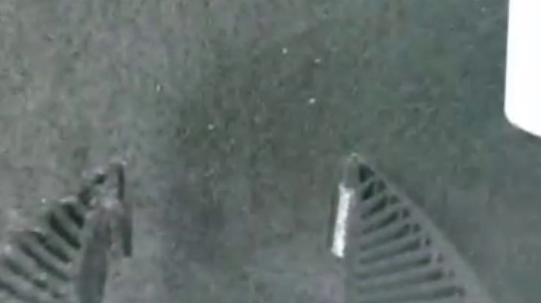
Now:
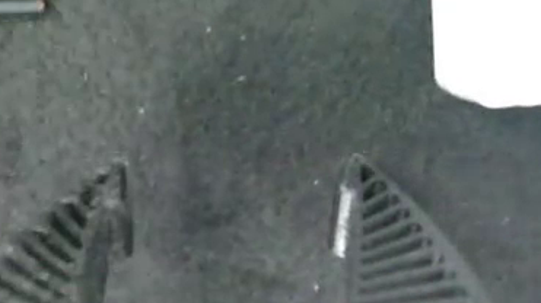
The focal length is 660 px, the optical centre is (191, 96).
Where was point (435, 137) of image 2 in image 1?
[499, 171]
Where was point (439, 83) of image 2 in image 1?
[509, 118]
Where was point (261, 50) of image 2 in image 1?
[334, 72]
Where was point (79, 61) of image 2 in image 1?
[152, 70]
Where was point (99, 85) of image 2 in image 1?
[170, 95]
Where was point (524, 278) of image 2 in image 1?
out of view
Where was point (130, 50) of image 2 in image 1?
[204, 63]
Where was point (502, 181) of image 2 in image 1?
out of view
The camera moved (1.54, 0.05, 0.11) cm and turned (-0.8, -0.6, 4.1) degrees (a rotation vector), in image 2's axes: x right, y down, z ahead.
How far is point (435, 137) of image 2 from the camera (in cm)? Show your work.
Match in image 1: (499, 171)
Lens distortion: small
With the camera's turn undone = (499, 171) rotated by (0.8, 0.6, -4.1) degrees = (511, 140)
Shift in x = 511 - 435 = 76 px
Pixels from centre = 511 - 191 = 320 px
Depth = (focal length · move right - pixels from centre · move ahead) / shift = (660 · 1.54 - 320 · 0.11) / 76 = (1016.4 - 35.2) / 76 = 981.2 / 76 = 12.9 cm
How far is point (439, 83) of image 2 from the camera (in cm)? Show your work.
Match in image 1: (509, 118)
Lens distortion: small
With the camera's turn undone = (509, 118) rotated by (0.8, 0.6, -4.1) degrees = (518, 86)
Shift in x = 518 - 439 = 79 px
Pixels from centre = 518 - 191 = 327 px
Depth = (focal length · move right - pixels from centre · move ahead) / shift = (660 · 1.54 - 327 · 0.11) / 79 = (1016.4 - 35.97) / 79 = 980.43 / 79 = 12.4 cm
